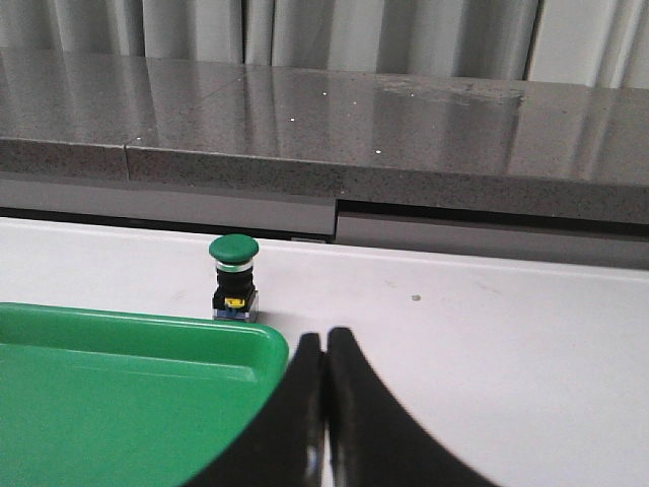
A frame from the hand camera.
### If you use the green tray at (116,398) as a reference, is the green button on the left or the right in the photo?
right

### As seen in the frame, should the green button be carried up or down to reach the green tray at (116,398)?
down

